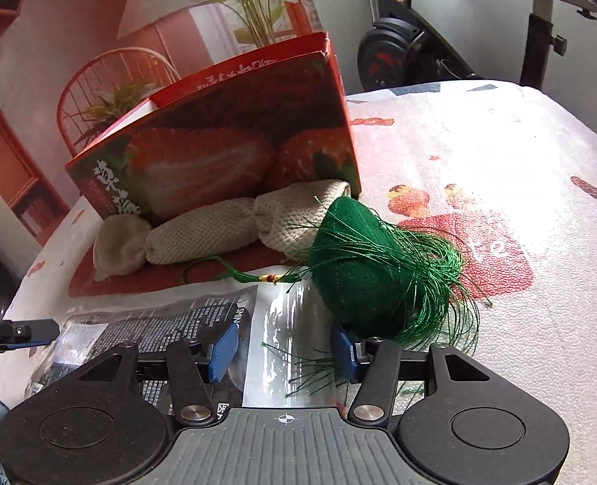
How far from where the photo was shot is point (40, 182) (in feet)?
2.235

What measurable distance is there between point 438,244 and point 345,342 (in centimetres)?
12.6

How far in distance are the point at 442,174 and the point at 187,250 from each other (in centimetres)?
24.7

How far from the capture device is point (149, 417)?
4.8cm

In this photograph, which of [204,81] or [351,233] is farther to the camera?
[204,81]

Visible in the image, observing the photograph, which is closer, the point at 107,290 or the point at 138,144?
the point at 138,144

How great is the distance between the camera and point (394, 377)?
0.072m

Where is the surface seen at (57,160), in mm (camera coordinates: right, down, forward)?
(-772, -283, 684)

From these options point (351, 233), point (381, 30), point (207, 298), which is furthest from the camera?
point (381, 30)

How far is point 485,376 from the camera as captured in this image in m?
0.064

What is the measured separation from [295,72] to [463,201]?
16.7 cm

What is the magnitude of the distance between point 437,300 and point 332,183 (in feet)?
0.422

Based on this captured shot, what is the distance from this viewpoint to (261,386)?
0.515ft

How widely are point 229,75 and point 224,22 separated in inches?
20.87

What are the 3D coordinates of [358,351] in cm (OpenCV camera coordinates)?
(2.0, 3.6, 9.2)

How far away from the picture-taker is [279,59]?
1.201ft

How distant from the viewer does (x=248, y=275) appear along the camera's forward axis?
226 millimetres

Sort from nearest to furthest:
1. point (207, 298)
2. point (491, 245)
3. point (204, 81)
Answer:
point (491, 245) < point (207, 298) < point (204, 81)

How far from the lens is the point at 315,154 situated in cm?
23.4

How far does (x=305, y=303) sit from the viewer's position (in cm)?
19.1

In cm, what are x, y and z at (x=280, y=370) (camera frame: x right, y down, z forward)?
(-1.0, 7.5, 16.2)

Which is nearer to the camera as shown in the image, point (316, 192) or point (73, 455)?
point (73, 455)

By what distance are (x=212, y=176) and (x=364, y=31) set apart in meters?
1.378
